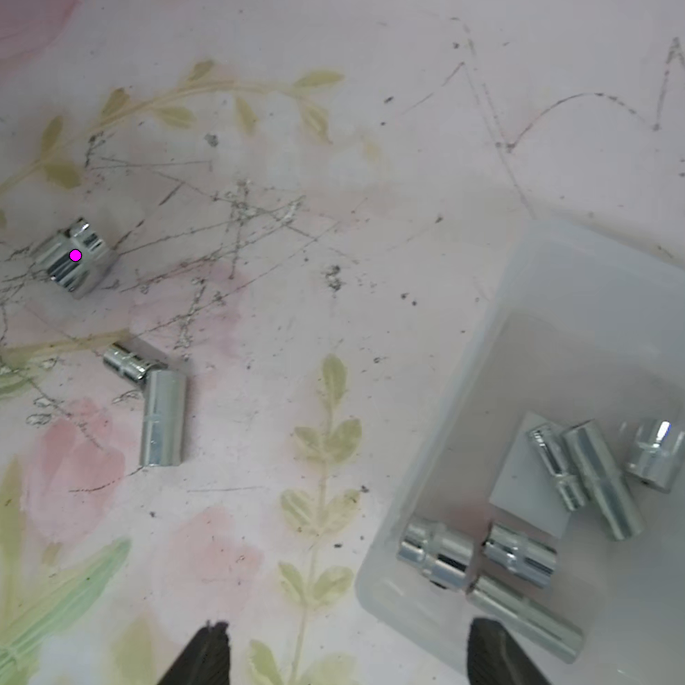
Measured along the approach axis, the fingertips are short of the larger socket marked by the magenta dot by 18.3 cm.
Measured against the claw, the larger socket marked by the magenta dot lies left.
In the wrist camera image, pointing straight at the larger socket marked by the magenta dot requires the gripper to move up.
